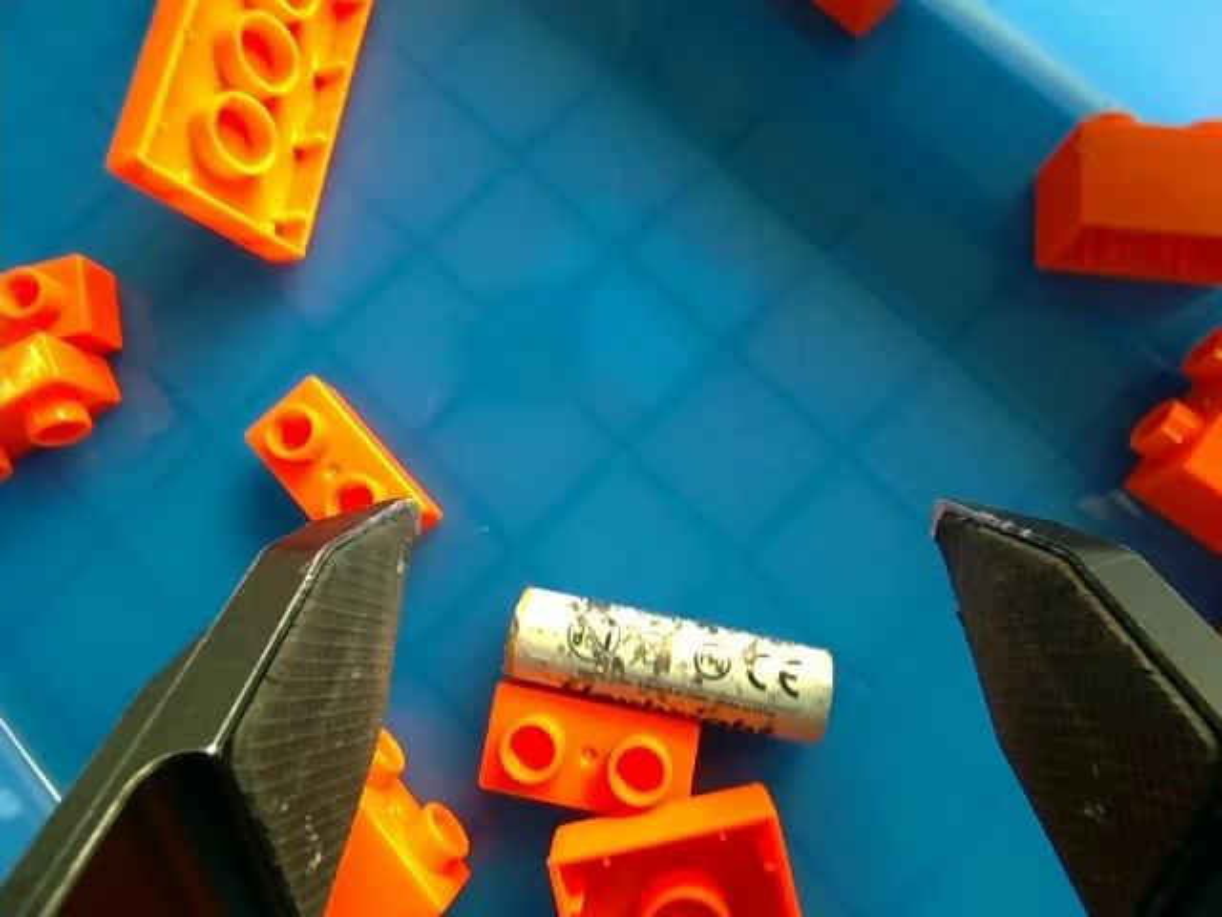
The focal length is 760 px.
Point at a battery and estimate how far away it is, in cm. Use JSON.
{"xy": [669, 663], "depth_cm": 11.4}
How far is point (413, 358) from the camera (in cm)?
14.0
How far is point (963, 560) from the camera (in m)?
0.095
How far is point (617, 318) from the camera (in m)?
0.139
